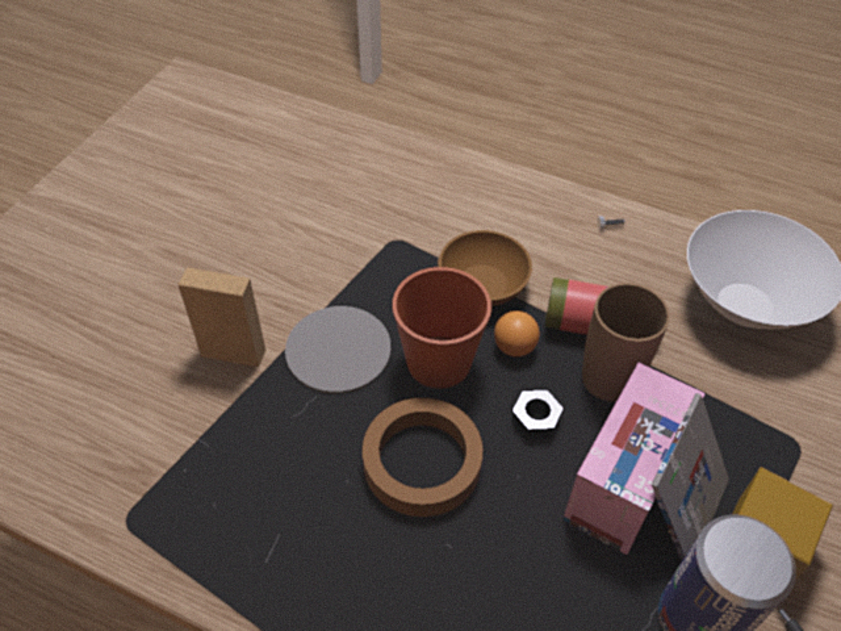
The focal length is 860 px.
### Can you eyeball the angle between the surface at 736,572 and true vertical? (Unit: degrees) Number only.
90

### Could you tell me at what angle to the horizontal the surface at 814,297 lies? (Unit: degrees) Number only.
53

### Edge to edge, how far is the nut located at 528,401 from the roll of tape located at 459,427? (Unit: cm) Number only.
4.0

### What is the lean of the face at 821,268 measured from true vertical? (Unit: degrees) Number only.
33

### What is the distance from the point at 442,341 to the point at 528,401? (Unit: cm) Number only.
10.8

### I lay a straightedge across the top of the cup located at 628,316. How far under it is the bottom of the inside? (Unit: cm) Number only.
9.8

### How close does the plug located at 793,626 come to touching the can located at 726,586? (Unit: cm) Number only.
2.9

